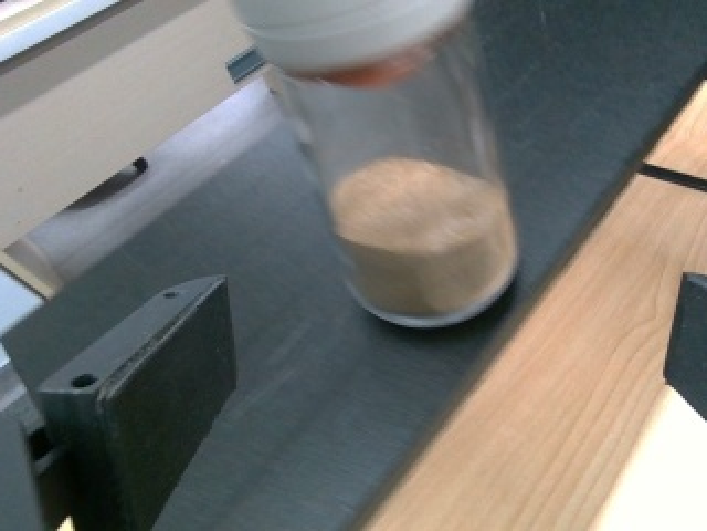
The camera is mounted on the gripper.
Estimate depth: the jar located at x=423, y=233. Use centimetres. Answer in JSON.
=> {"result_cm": 15.5}
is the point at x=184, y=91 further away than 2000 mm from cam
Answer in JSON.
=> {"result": false}
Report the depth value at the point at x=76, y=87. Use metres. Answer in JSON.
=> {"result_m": 1.367}
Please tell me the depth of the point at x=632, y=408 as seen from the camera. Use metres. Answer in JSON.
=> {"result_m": 0.318}
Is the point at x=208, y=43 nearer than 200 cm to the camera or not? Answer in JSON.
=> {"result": true}
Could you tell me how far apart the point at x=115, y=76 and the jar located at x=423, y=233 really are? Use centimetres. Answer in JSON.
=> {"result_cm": 151.9}
